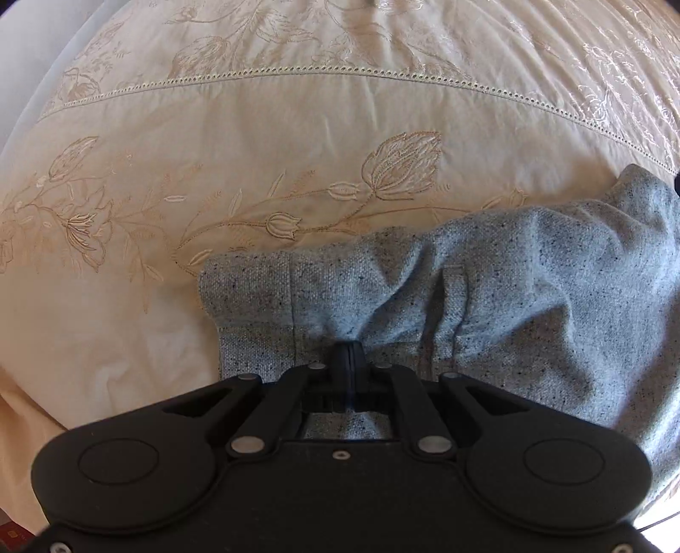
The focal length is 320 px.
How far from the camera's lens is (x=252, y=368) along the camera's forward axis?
5.38 inches

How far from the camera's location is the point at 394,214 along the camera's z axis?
0.170 m

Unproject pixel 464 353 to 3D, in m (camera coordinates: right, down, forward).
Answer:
(0.056, 0.035, 0.138)

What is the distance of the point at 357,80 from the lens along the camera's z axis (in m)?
0.185

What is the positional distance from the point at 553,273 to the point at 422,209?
0.259 ft

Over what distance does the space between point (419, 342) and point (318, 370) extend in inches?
2.19

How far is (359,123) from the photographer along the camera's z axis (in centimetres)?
18.0

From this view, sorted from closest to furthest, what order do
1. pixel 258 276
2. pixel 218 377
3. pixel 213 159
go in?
pixel 258 276
pixel 218 377
pixel 213 159

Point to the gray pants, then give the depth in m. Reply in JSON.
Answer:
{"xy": [489, 306], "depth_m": 0.129}

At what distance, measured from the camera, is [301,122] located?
182mm

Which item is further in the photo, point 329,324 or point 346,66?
point 346,66

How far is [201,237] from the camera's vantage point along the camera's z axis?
0.170m

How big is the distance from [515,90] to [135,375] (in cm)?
32.4

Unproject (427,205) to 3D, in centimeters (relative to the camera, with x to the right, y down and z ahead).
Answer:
(4.7, -4.1, 17.0)

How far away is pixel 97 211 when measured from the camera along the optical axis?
0.176 m

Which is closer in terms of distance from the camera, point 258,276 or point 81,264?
point 258,276

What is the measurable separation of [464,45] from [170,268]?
26.8cm

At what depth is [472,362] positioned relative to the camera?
0.137 meters
